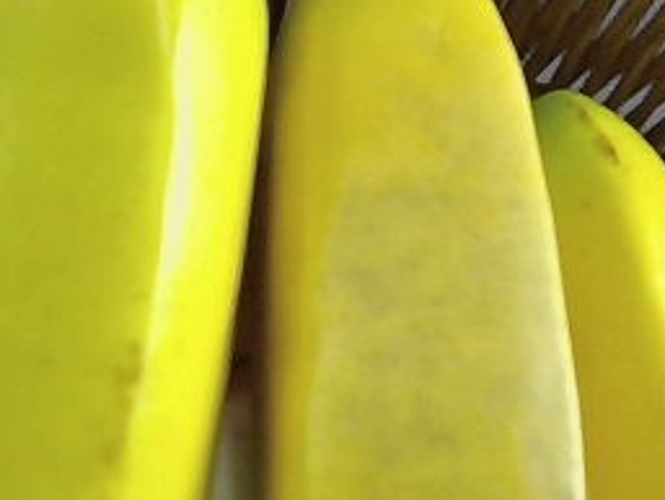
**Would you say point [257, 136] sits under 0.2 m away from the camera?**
yes

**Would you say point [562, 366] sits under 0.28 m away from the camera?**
yes

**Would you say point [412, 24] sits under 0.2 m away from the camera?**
yes

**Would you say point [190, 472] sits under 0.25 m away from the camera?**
yes

